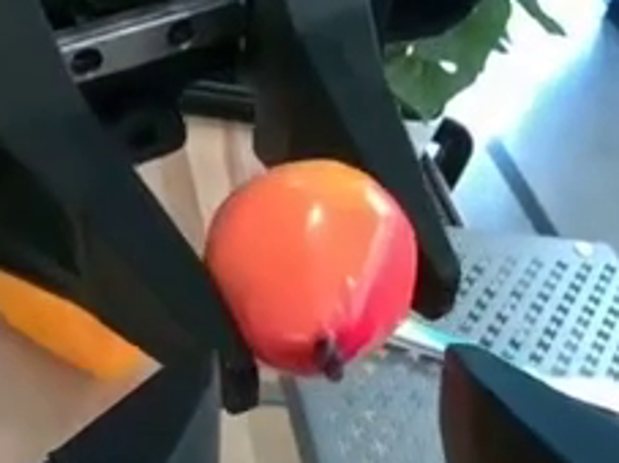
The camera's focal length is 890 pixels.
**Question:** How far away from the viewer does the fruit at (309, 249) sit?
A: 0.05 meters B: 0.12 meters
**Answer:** B

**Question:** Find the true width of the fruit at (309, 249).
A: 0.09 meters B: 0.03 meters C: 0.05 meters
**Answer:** B

